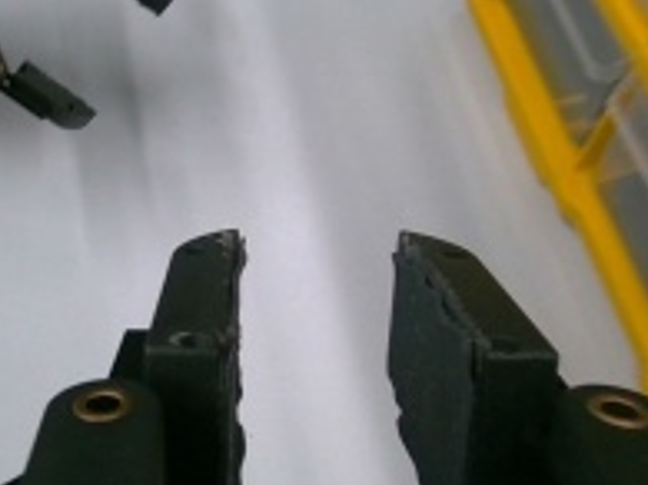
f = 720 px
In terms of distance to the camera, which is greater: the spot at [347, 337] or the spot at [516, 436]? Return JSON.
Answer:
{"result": "spot at [347, 337]"}
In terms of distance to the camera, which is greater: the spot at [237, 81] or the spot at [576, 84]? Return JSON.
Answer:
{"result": "spot at [237, 81]"}
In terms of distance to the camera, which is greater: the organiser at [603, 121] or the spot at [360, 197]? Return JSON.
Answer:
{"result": "spot at [360, 197]"}
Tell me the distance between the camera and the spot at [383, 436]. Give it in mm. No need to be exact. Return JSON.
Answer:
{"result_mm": 348}
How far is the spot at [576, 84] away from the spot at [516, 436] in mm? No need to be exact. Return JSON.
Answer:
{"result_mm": 317}
